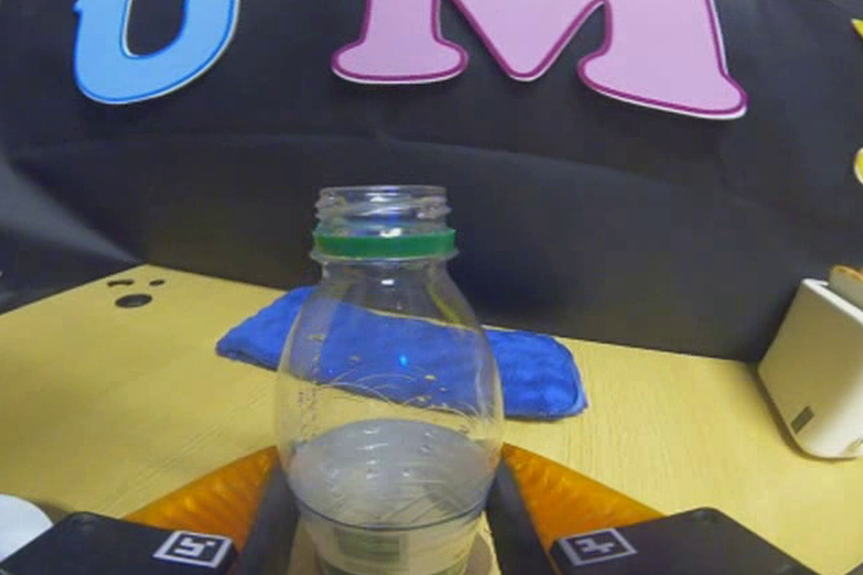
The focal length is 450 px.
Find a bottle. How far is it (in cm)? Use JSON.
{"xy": [391, 387], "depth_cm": 10.0}
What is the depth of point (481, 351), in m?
0.11
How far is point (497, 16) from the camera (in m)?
0.32
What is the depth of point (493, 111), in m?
0.39
